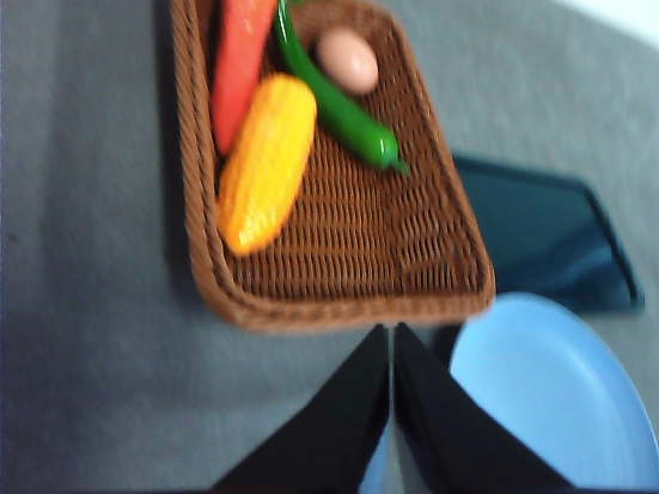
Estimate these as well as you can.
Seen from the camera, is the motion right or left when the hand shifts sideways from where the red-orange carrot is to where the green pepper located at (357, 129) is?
right
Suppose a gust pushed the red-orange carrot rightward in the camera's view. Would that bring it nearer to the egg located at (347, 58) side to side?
yes
